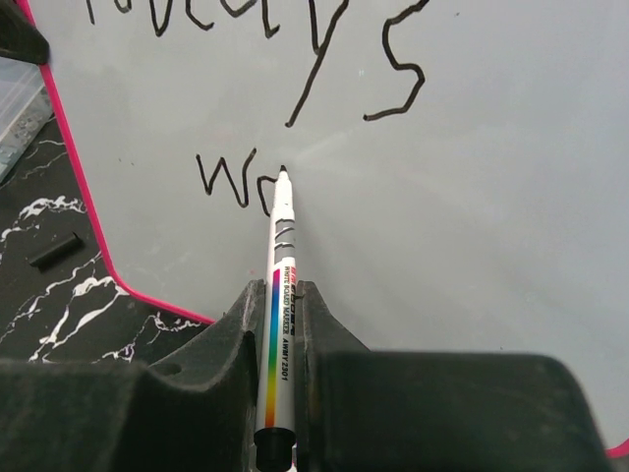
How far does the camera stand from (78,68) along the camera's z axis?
0.683 ft

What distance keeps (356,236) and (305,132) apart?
58 mm

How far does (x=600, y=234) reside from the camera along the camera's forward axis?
0.555 ft

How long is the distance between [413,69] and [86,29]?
15.0cm

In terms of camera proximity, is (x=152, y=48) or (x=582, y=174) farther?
(x=152, y=48)

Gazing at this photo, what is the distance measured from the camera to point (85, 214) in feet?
1.249

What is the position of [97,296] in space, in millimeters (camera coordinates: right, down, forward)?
(-176, 49, 340)

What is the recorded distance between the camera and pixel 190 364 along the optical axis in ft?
0.243

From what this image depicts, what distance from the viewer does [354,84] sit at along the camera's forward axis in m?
0.167

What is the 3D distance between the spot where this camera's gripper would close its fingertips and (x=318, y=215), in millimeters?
73

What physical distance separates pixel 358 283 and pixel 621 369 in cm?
13.2

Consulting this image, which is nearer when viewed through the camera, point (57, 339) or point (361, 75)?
point (361, 75)

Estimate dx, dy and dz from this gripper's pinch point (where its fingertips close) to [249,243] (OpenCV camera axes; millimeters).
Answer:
(-26, -15, 95)

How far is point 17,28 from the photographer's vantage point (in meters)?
0.196

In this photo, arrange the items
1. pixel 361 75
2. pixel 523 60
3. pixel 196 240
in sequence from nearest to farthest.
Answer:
pixel 523 60 → pixel 361 75 → pixel 196 240

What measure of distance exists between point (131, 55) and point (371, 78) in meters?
0.113

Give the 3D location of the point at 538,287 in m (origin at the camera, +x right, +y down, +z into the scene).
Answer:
(0.101, 0.023, 0.194)

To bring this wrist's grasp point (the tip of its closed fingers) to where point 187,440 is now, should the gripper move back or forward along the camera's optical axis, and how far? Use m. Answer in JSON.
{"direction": "back", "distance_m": 0.105}

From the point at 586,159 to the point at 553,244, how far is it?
4.0 cm

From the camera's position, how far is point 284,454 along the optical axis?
0.095 m

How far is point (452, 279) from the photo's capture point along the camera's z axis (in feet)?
0.686

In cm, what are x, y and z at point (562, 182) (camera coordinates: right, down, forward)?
(9.4, -2.0, 16.2)

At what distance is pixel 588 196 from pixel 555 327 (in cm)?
7.3

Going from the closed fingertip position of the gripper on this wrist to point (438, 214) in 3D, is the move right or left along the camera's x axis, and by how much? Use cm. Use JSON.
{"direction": "right", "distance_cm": 6.6}

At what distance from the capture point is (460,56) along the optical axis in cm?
14.8

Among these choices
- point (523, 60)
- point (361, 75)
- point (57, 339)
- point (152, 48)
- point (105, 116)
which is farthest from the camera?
point (57, 339)
